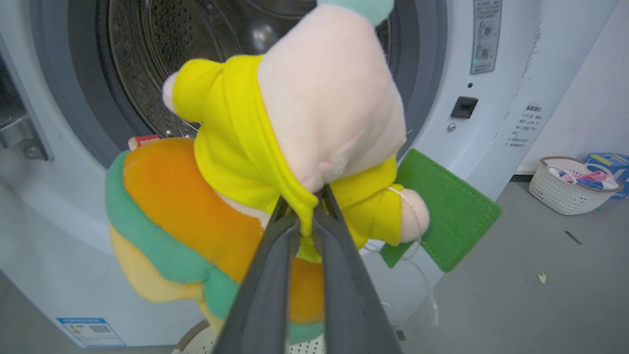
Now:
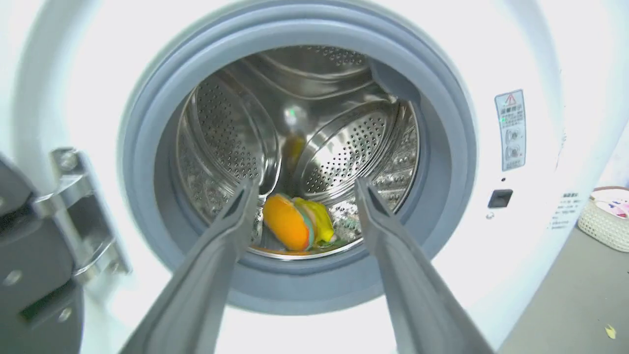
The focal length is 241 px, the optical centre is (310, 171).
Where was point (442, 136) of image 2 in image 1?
[412, 20]
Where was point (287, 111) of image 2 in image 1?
[256, 33]
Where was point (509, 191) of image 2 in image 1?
[474, 101]
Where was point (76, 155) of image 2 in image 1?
out of view
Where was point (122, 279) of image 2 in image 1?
[41, 167]
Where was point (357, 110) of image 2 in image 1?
hidden
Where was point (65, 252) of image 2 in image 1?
out of view
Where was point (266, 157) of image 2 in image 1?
hidden
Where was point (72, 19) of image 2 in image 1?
out of view
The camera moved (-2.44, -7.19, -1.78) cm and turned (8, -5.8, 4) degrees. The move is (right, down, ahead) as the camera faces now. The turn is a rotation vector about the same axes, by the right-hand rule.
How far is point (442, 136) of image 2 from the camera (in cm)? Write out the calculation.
Match in image 1: (412, 20)
Lens distortion: small
With the camera's turn undone = (412, 20) rotated by (-8, 5.8, -4) degrees = (423, 51)
Parallax in y = 51 - 136 = -85 px
Pixels from centre = 51 - 171 = -120 px
Depth = (focal length · move down - pixels from centre · move ahead) / parallax = (241 · (-7.19) - (-120) · (-1.78)) / (-85) = (-1732.79 - 213.6) / (-85) = -1946.39 / (-85) = 22.9 cm
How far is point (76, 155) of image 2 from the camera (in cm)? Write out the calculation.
Match in image 1: out of view, so can't triangulate
Depth by eye ≈ 19.8 cm
